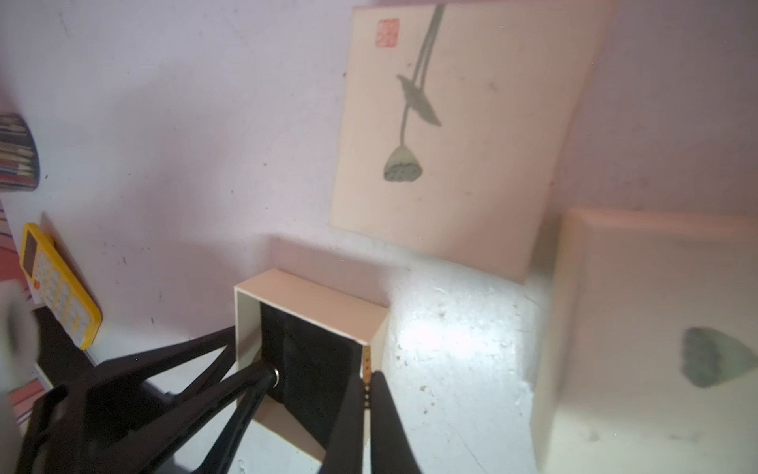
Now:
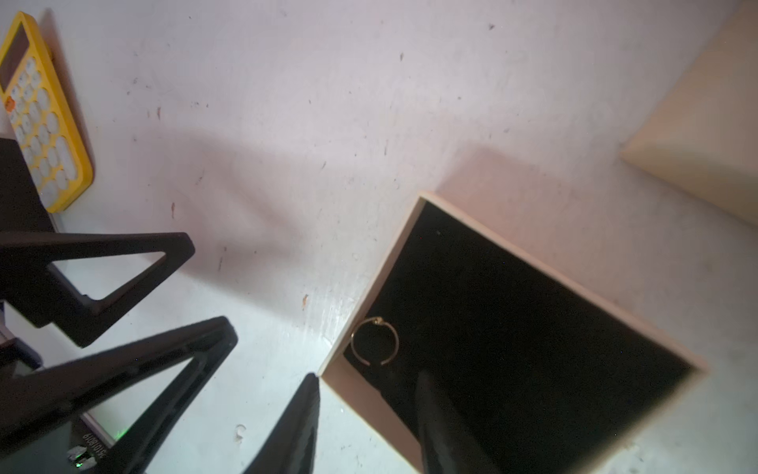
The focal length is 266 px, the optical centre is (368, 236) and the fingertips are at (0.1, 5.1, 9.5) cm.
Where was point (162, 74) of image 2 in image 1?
[118, 235]
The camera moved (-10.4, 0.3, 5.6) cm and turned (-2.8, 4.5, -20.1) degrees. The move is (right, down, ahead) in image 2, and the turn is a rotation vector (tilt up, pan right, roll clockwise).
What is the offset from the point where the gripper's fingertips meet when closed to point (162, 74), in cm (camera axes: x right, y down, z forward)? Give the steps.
Match in image 1: (118, 235)
Lens distortion: small
Corrected for the turn = (118, 235) rotated by (2.8, -4.5, 20.1) degrees = (93, 124)
Parallax in x = 93 - 162 = -69 px
Pixels from centre = 93 - 368 = -275 px
Depth = (focal length * move right - pixels from centre * move ahead) / parallax = (266 * (-10.4) - (-275) * 5.6) / (-69) = (-2766.4 - (-1540)) / (-69) = -1226.4 / (-69) = 17.8 cm
Right of the camera: about -13.8 cm
Down from the camera: about -10.2 cm
From the fingertips = (right, down, depth) - fingertips = (-13.8, -10.2, 17.8) - (0.1, 5.1, 9.5) = (-13.9, -15.3, 8.3) cm
Between the fingers? no
